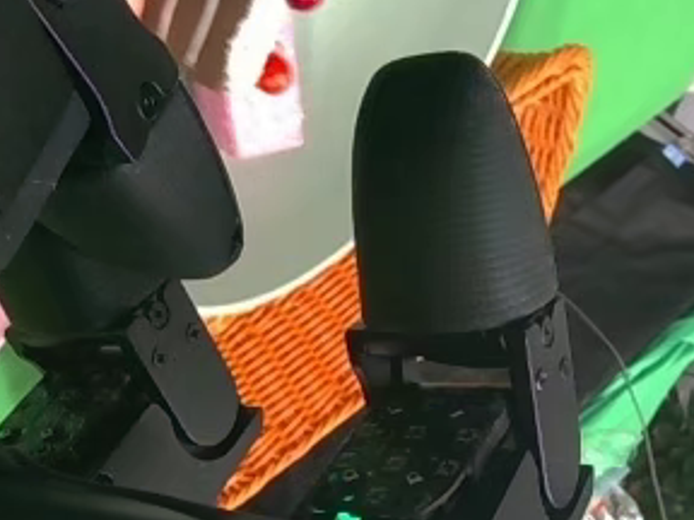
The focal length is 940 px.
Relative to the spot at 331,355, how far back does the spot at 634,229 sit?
about 67.7 centimetres

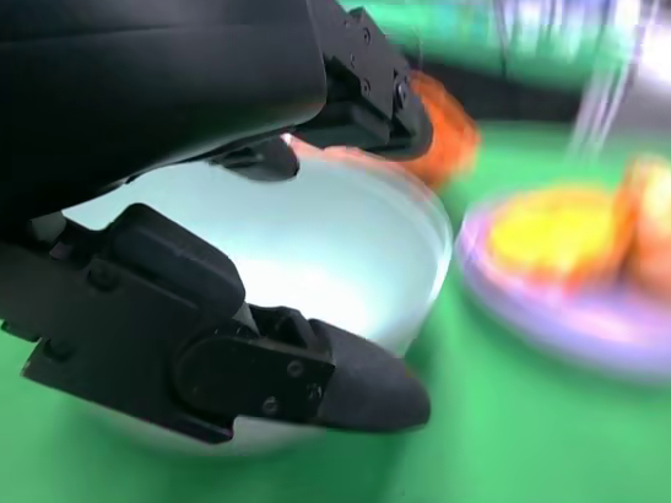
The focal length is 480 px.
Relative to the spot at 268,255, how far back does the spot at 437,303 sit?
about 5.8 centimetres

